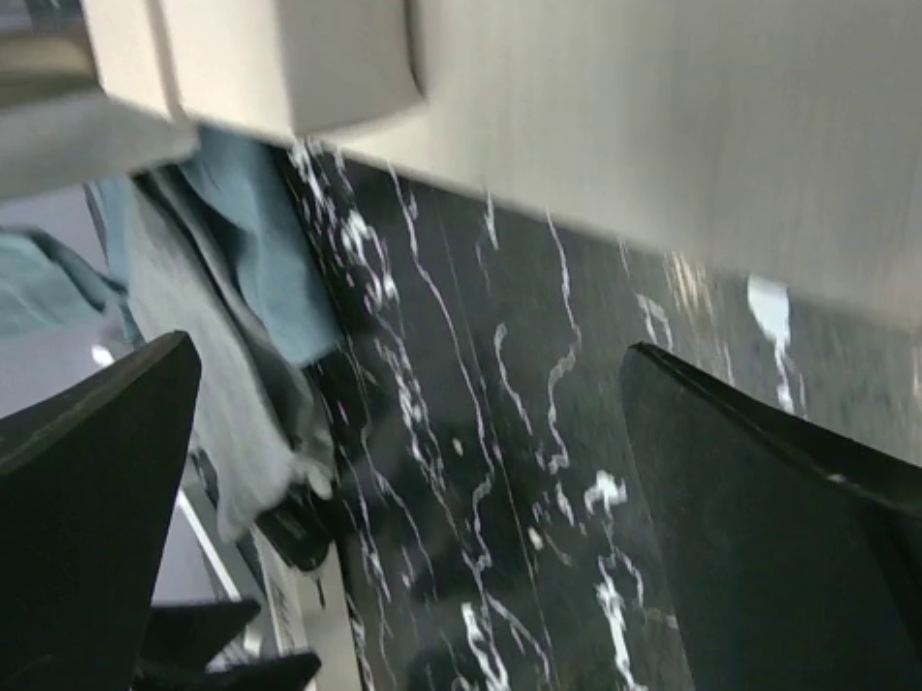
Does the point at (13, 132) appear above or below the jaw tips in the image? above
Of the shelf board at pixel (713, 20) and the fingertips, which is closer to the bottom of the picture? the fingertips
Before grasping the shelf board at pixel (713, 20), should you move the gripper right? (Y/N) Y
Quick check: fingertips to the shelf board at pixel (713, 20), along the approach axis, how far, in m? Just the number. 0.012
